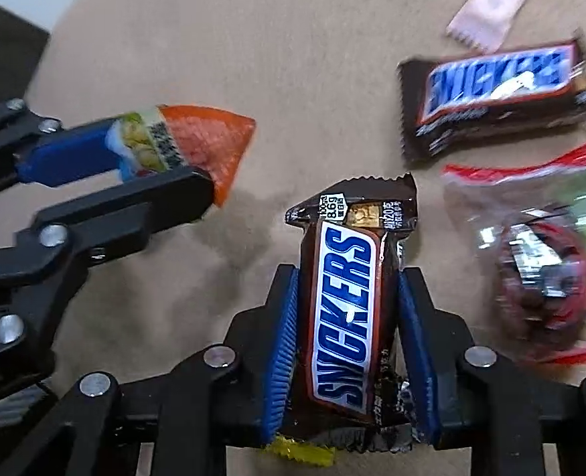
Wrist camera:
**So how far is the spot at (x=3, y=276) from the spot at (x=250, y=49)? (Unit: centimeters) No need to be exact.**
15 cm

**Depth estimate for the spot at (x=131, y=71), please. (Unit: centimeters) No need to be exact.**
22 cm

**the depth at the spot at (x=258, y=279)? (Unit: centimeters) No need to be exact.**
17 cm

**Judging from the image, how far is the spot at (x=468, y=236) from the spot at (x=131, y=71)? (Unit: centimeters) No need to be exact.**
20 cm

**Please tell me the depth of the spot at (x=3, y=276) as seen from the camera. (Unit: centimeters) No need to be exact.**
8 cm

